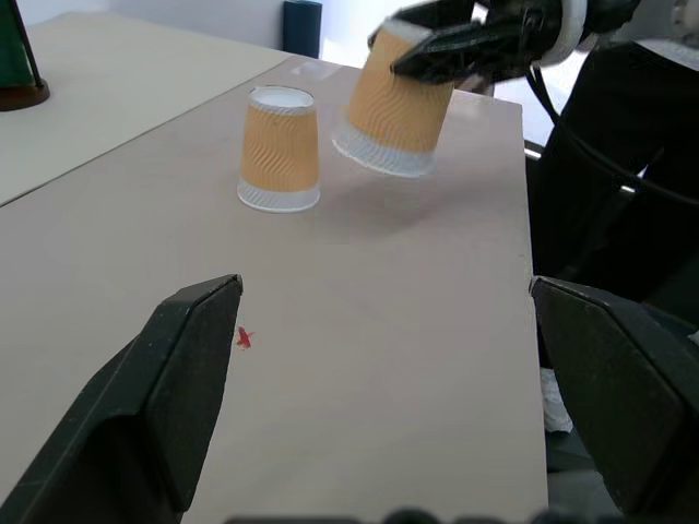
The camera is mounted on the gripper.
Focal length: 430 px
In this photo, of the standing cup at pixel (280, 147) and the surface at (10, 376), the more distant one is the standing cup at pixel (280, 147).
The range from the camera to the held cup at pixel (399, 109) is 12.0 in.
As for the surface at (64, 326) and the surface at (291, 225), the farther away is the surface at (291, 225).
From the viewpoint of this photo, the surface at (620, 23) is 10.9 in away.
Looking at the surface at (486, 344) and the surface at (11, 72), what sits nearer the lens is the surface at (486, 344).
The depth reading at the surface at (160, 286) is 10.7 in.
